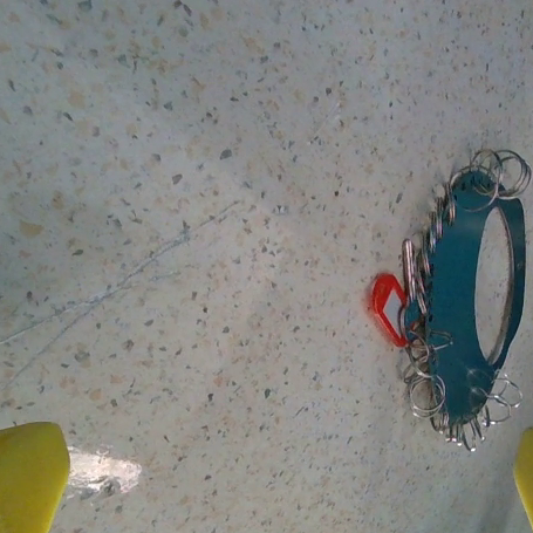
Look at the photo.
Q1. Along the tool's pointing axis, how far past the tip is the red key @ 385,309?
A1. Along where the gripper points, the separation between its tips and the red key @ 385,309 is 0.12 metres.

Q2. Where does the red key @ 385,309 sit, left or right, with respect to the gripper?
A2. In the photo, the red key @ 385,309 is found to the right of the gripper.

